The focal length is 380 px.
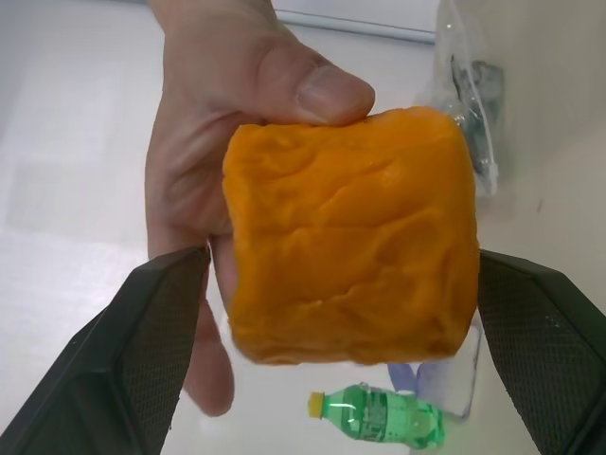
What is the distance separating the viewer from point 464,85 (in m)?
0.405

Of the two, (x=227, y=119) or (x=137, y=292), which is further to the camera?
(x=227, y=119)

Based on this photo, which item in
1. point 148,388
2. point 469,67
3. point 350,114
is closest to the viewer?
point 148,388

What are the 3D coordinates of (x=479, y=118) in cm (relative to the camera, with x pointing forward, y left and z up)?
(38.2, -18.2, 11.4)

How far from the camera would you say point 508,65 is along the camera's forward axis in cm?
40.4

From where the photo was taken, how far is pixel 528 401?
7.6cm

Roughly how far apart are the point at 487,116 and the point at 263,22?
0.347m

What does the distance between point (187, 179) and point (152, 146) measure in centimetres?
2.1

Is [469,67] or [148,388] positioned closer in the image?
[148,388]

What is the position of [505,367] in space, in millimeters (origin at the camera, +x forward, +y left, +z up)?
(84, -46, -31)

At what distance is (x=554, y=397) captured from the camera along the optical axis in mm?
68

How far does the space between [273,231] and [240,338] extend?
2.4 cm

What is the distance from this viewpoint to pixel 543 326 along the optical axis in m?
0.071

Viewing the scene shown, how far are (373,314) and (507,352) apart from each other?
3.3cm

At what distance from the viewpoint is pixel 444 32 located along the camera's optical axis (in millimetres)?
441

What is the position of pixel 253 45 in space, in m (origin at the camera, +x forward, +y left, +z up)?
(0.100, 0.013, 0.049)

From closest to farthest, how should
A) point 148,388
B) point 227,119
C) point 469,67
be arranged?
point 148,388 → point 227,119 → point 469,67

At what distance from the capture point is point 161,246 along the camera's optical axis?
0.471 ft

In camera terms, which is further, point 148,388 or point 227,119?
point 227,119

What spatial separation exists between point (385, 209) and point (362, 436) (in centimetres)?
44.8

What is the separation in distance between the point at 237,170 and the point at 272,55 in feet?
0.116

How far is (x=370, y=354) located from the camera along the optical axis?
8.3cm

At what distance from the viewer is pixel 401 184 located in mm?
78
